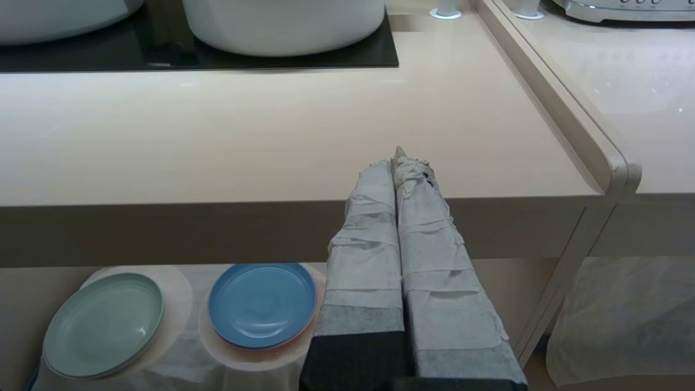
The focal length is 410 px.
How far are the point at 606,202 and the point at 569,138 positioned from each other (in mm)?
81

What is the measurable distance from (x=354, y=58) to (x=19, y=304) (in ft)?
2.232

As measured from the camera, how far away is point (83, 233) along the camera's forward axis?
15.14 inches

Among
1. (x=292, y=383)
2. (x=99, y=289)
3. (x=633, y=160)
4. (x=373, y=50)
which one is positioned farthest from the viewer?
(x=99, y=289)

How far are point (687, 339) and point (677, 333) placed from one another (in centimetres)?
2.3

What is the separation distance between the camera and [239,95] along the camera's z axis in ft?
1.667

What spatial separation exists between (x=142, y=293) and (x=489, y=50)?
0.728 meters

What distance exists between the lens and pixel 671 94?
50.2 centimetres

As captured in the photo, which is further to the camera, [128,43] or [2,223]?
[128,43]

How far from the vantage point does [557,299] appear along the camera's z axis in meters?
0.482

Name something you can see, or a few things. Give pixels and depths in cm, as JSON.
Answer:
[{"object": "mint-green plate", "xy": [102, 325], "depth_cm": 73.1}, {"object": "blue plate", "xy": [262, 303], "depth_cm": 75.3}]

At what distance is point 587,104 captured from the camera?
17.01 inches

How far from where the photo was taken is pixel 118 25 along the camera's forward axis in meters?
0.687

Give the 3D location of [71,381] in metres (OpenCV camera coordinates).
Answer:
(-0.447, 0.301, 0.670)

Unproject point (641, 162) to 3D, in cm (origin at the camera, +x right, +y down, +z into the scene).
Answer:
(29.4, -3.3, 39.8)

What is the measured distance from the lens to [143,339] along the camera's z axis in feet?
2.309

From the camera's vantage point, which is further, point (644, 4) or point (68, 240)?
point (644, 4)

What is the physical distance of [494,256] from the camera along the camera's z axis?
0.417 metres
